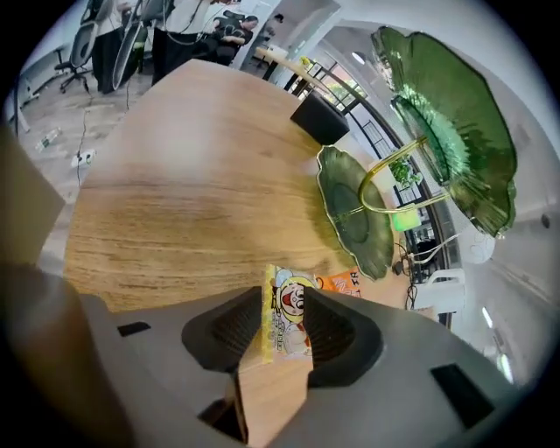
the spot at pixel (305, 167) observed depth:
8 inches
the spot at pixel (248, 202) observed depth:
5 inches
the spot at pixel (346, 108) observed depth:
44 inches
